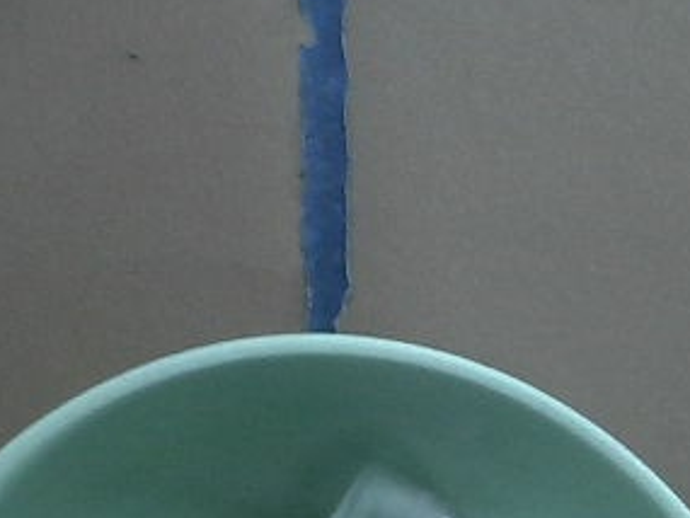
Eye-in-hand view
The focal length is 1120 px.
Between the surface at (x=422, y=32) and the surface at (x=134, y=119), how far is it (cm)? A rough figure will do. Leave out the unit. 6
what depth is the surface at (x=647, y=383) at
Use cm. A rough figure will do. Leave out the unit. 22
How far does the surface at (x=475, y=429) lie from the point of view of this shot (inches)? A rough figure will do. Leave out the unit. 7
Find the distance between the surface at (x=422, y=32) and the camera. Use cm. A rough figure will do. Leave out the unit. 23
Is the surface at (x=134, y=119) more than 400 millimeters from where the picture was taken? No
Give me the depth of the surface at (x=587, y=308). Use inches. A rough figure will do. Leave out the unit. 9
